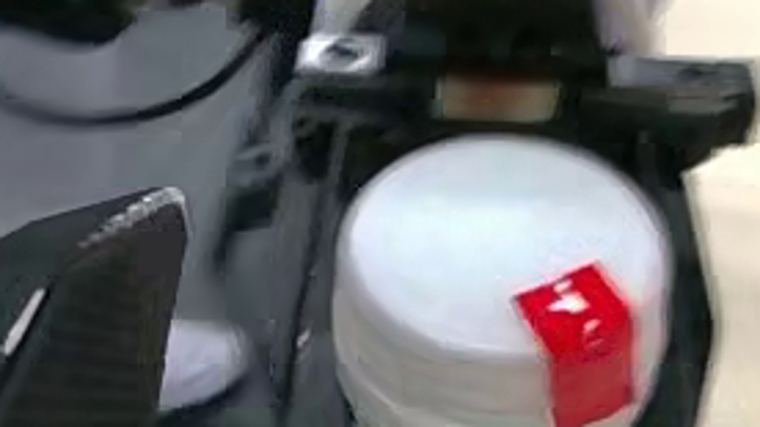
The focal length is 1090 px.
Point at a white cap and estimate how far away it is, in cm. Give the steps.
Location: (475, 224)
Edges: (334, 298), (667, 316)
Apparent size = sqrt((667 - 334)**2 + (316 - 298)**2) = 333 px
Physical size ~ 3.5 cm
Distance from the camera = focal length * physical size / apparent size = 1090 * 3.5 / 333 = 11.5 cm
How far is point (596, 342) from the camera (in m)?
0.10
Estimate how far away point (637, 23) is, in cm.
18.5
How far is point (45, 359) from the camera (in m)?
0.07
